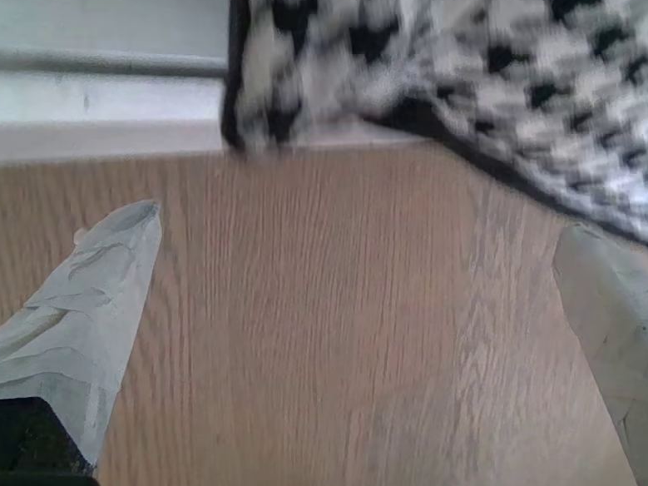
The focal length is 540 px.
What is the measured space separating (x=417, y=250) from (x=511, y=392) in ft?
0.86

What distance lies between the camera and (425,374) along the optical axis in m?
0.49

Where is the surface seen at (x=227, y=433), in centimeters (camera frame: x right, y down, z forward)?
(-6.5, 12.9, 36.0)

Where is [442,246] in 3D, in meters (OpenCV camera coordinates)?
(0.100, 0.003, 0.464)

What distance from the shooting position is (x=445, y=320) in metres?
0.49

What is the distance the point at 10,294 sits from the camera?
256mm

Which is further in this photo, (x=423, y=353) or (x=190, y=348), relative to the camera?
(x=423, y=353)

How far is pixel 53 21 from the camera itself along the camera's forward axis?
18.2 cm

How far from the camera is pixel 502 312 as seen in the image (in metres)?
0.55

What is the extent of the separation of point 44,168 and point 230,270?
0.396 ft

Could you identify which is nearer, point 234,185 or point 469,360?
point 234,185

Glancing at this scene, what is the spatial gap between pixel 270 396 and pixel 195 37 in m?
0.25

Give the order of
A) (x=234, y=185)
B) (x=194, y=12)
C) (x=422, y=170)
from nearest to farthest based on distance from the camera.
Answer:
(x=194, y=12) → (x=234, y=185) → (x=422, y=170)

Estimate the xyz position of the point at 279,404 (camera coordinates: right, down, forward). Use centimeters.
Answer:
(-3.2, 11.6, 38.5)

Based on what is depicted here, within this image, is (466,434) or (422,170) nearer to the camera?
(422,170)

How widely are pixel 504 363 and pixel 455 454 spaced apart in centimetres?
10.9

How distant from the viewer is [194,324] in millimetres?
326

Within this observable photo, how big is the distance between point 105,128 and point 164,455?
0.719ft

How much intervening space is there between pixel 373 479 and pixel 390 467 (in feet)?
0.07

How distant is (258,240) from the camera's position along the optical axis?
13.50 inches

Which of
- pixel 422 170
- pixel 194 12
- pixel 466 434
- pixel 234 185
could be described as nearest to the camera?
pixel 194 12

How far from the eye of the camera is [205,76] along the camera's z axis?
221mm

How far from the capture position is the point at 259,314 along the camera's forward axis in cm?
35.7
